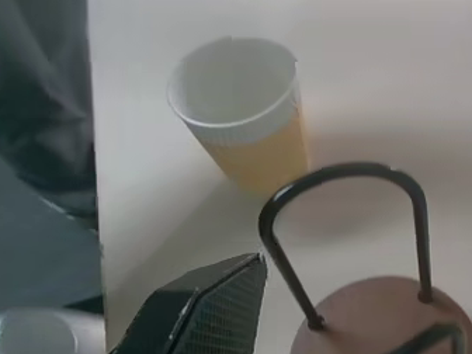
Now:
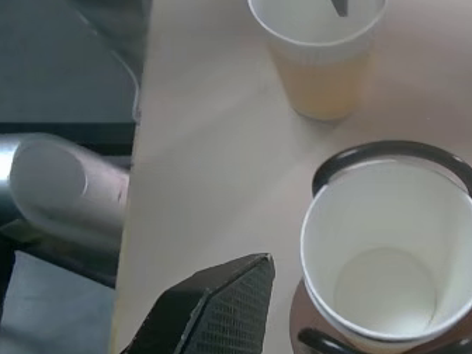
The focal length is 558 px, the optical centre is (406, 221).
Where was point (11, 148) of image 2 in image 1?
out of view
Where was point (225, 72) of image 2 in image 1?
[175, 185]
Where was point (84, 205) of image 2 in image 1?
out of view
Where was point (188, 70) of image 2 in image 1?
[141, 194]
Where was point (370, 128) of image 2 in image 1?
[324, 194]
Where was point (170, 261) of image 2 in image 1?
out of view
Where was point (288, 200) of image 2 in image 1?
hidden
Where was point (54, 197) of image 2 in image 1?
out of view
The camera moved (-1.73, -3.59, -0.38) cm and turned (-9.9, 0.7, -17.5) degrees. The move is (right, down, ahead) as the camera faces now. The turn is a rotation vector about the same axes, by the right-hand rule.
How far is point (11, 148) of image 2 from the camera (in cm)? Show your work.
Same point in image 1: out of view, so can't triangulate
Estimated depth ≈ 42.5 cm
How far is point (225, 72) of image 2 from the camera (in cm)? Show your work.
Same point in image 1: (175, 185)
Lens distortion: small
Without the rotation = (175, 185) rotated by (9.9, -0.7, 17.5) degrees = (196, 14)
Shift in y = 14 − 72 = -58 px
Pixels from centre = 14 − 221 = -207 px
Depth = (focal length × move down − pixels from centre × move ahead) / shift = (558 × (-3.59) − (-207) × (-0.38)) / (-58) = (-2003.22 − 78.66) / (-58) = -2081.88 / (-58) = 35.9 cm
